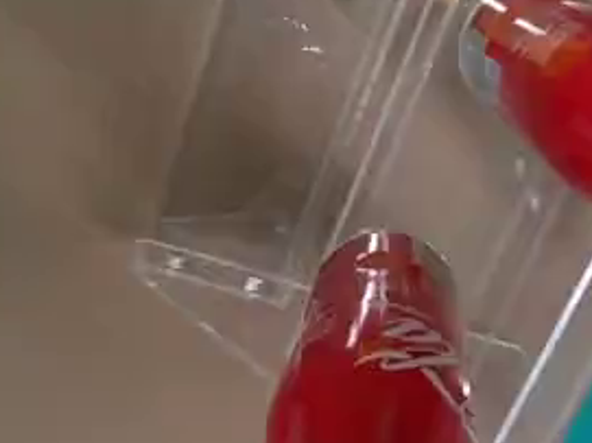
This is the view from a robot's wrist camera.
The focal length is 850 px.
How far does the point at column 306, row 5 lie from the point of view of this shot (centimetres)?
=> approx. 40.1cm
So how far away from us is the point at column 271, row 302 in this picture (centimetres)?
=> approx. 45.5cm
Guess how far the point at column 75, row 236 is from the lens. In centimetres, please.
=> approx. 43.6cm
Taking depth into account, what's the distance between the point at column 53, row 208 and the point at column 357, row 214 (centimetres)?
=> approx. 14.9cm
